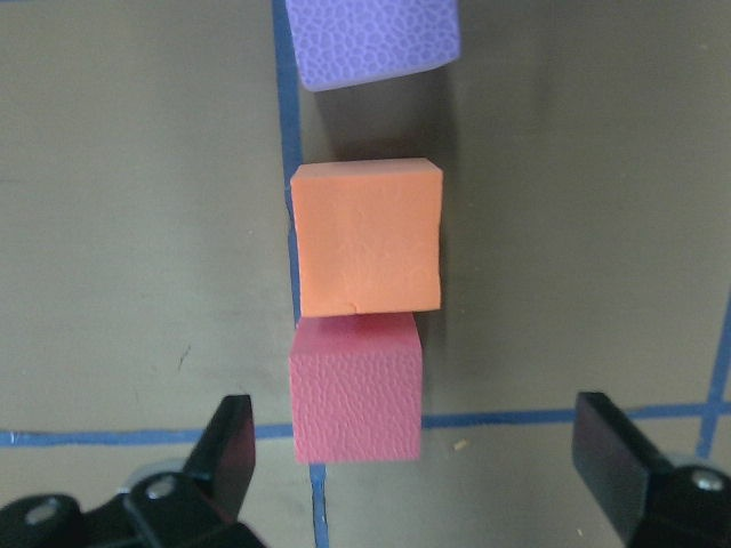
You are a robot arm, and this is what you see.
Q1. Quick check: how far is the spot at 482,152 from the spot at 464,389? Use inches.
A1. Roughly 5.4 in

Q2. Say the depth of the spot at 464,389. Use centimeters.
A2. Roughly 31.2 cm

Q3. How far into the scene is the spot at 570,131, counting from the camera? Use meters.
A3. Roughly 0.266 m

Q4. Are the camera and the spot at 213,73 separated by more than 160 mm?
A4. Yes

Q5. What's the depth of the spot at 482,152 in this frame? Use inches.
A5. Roughly 10.6 in

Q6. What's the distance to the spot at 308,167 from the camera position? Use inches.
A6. Roughly 10.1 in

